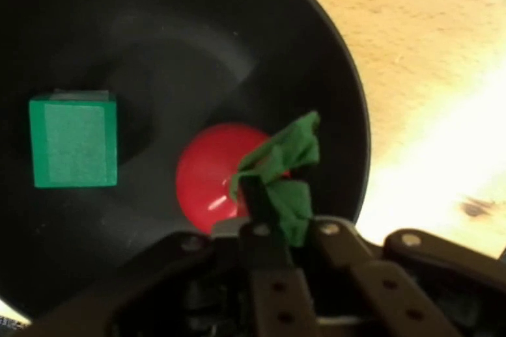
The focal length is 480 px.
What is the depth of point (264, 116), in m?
0.231
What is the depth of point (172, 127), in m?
0.240
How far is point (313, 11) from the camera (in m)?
0.156
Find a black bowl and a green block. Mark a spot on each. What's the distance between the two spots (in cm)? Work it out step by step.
Black bowl: at (199, 34), depth: about 22.1 cm
Green block: at (72, 116), depth: about 20.9 cm
Difference in the image plane: about 6.8 cm
Depth difference = 22.1 - 20.9 = 1.2 cm
Straight-line distance = sqrt(difference in the image plane^2 + depth difference^2) = sqrt(6.8^2 + 1.2^2) = 6.9 cm
